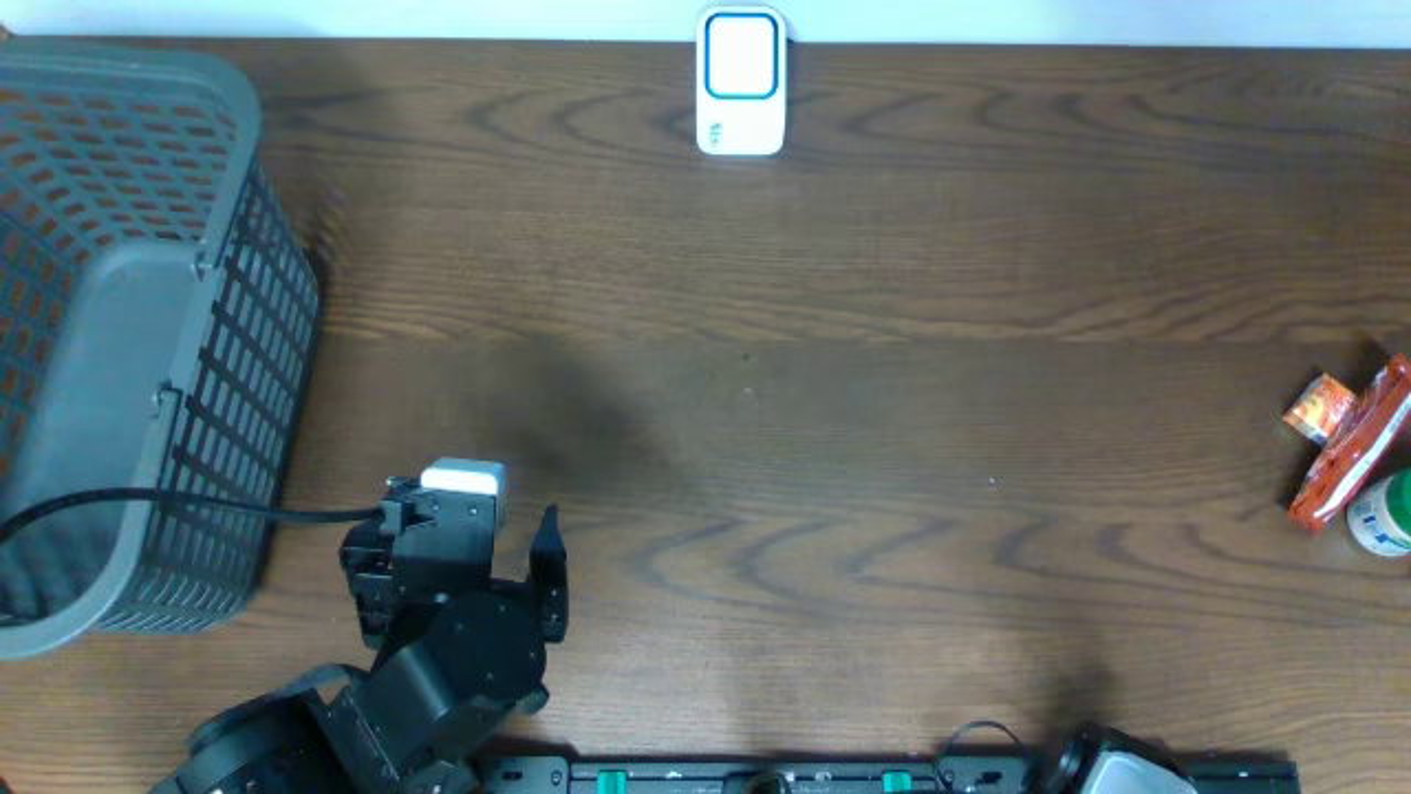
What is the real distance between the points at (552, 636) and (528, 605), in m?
0.054
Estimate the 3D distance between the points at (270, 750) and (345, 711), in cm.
3.5
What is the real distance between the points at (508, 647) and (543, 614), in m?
0.134
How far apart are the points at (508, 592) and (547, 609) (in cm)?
4.4
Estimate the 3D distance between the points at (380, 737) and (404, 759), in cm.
1.5
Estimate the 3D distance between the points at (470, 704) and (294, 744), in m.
0.083
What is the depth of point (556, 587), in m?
0.593
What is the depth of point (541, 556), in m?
0.583
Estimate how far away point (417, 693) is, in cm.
43.2
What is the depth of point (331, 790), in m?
0.452
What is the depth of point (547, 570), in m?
0.589
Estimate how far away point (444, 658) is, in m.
0.444
